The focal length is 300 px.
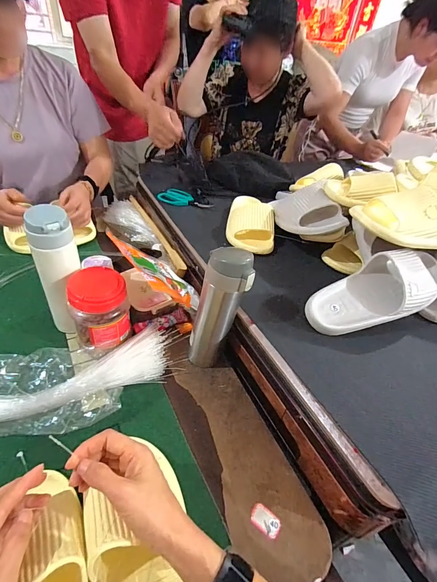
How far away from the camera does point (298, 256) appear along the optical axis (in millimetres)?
648

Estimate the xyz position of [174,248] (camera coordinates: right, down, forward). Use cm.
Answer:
(-10.5, -10.1, 72.2)

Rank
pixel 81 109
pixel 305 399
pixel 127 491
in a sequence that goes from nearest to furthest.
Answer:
pixel 127 491 → pixel 305 399 → pixel 81 109

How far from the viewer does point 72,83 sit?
2.799 feet

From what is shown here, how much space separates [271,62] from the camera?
3.276 feet

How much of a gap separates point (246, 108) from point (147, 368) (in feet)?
3.500

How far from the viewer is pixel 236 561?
11.30 inches

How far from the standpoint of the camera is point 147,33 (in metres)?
0.979

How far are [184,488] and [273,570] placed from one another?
0.440 ft

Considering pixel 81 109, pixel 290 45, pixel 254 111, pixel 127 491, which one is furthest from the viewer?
pixel 254 111

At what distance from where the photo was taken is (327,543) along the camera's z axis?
14.88 inches

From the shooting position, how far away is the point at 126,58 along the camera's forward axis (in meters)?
0.951

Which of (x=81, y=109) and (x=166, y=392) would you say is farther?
(x=81, y=109)

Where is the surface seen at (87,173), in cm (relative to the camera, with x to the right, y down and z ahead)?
(-37.5, -33.7, 87.1)

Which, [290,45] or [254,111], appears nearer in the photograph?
[290,45]

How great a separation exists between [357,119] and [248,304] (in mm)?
1286

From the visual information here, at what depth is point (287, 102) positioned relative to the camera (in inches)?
42.97

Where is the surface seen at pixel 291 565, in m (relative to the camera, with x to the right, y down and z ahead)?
(0.086, 0.324, 0.358)

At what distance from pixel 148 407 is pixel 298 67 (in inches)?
47.42

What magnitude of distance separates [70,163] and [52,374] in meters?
0.716

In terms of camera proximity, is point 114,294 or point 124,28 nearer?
point 114,294

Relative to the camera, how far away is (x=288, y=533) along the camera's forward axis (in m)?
0.379

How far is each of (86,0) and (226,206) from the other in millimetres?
705
